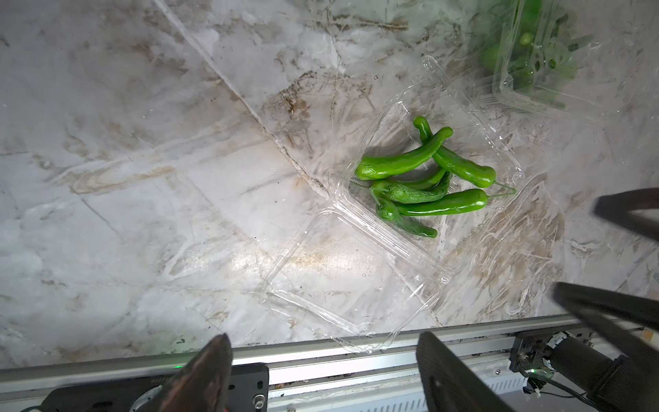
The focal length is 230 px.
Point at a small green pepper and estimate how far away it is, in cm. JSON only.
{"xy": [376, 168], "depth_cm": 24.0}
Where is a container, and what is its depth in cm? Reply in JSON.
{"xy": [378, 275], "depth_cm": 28.7}
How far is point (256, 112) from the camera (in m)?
0.212
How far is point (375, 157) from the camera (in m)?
0.247
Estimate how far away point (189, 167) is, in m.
0.206
